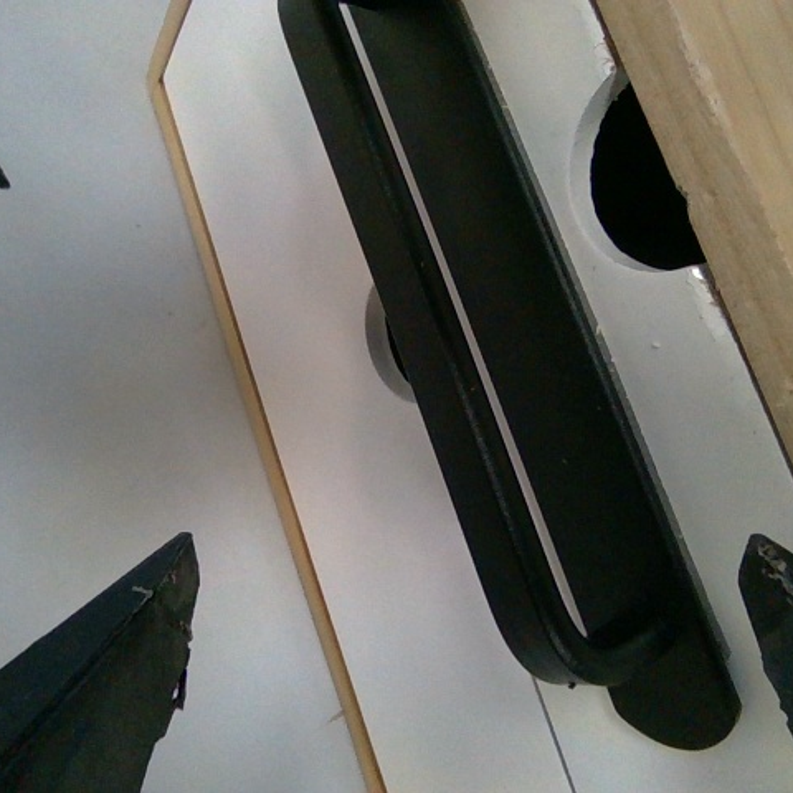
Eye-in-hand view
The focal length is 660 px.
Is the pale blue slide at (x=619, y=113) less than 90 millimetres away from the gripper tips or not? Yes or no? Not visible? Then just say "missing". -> missing
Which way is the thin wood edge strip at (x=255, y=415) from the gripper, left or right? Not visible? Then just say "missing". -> left
